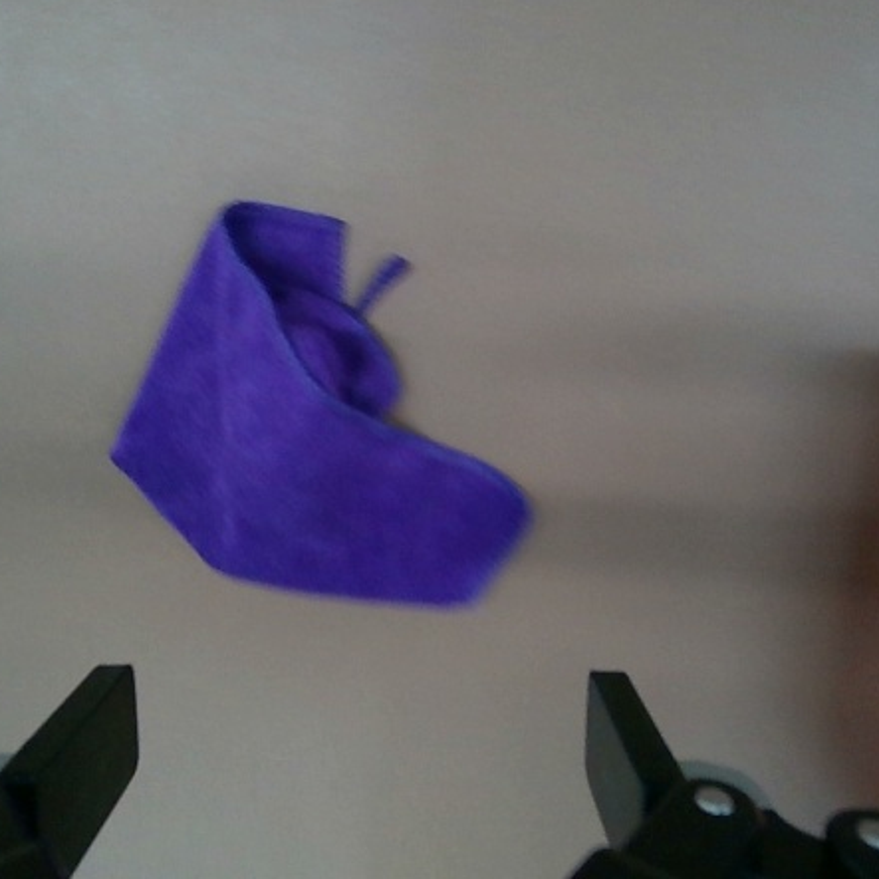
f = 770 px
> How distant is the cloth near (306, 453) from the gripper fingertips?
Options: 240 mm | 106 mm | 160 mm
160 mm
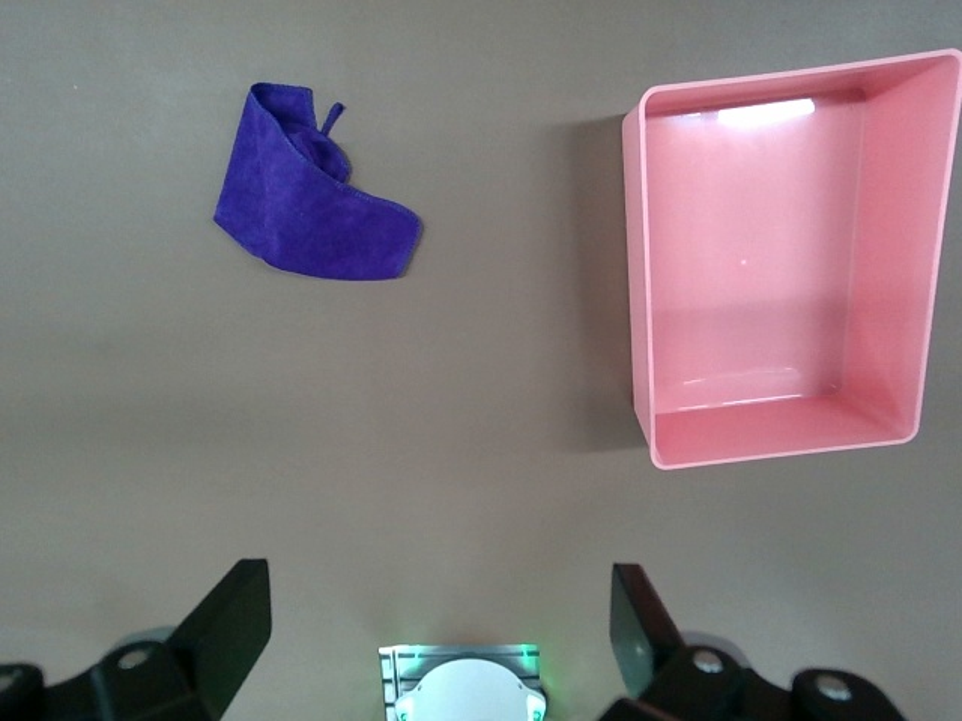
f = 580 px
> How distant is the pink bin near (638, 272) from the gripper fingertips?
Options: 409 mm | 201 mm
409 mm
